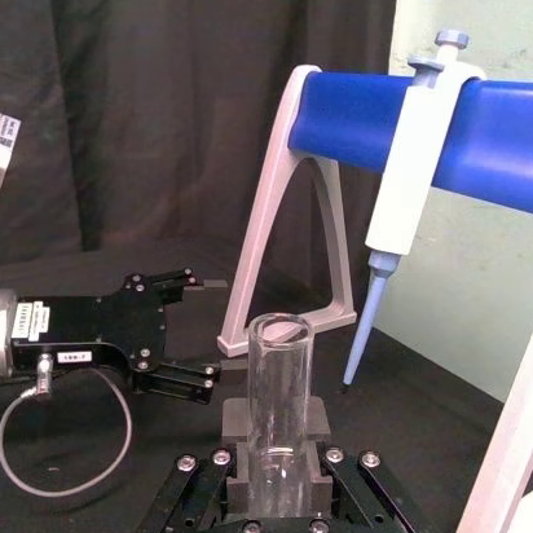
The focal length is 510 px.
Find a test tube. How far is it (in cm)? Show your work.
Position in the image: (280, 337)
Opposite edges: (250, 415), (305, 415)
Span in the image = 305 - 250 = 55 px
Actual span ~ 1.5 cm
Depth = focal length * actual span / span in the image = 510 * 1.5 / 55 = 13.9 cm
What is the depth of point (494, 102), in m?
0.296
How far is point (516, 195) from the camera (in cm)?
28.1
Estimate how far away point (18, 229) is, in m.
0.722
